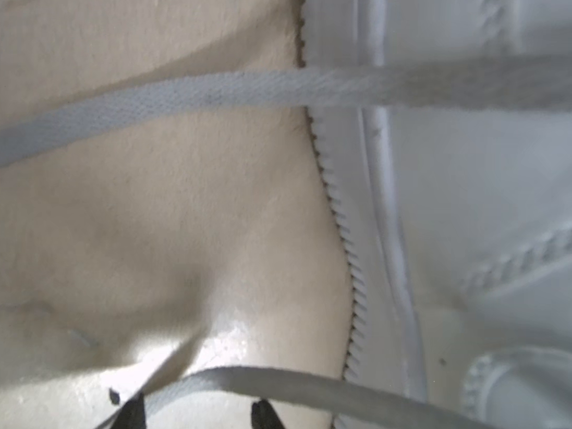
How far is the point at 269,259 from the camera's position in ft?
0.382

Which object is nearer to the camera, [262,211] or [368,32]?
[368,32]

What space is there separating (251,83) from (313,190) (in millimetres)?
38

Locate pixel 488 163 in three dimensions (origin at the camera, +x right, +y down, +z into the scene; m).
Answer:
(0.035, -0.009, 0.076)

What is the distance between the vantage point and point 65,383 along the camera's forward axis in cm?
9.2

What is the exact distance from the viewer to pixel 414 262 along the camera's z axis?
93 mm

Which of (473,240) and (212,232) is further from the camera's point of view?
(212,232)

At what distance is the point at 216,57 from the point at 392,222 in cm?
6.1

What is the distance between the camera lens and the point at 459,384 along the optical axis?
0.087 metres

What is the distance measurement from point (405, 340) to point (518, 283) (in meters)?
0.035

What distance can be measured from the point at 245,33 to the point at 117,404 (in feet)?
0.367

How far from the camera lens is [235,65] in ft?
0.323

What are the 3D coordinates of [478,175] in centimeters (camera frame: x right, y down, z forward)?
(3.5, -0.7, 7.8)

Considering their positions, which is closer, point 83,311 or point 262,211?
point 83,311

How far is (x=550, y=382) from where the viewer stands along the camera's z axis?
7.3cm

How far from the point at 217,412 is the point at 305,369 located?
35 mm

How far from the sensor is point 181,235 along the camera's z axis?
0.100m

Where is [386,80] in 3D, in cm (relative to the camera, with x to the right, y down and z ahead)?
(2.0, -2.7, 8.3)

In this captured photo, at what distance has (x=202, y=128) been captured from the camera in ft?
0.319

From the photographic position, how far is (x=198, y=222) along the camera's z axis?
102mm

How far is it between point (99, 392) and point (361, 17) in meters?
0.119
